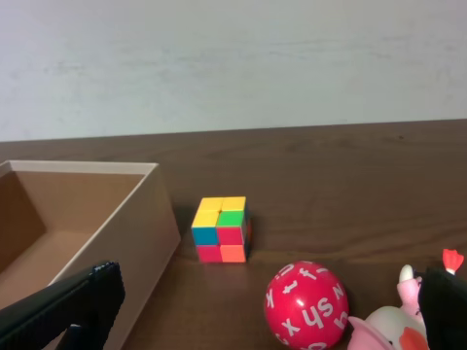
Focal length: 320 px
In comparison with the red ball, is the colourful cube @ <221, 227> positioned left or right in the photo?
left
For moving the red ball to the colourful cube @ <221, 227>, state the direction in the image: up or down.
up
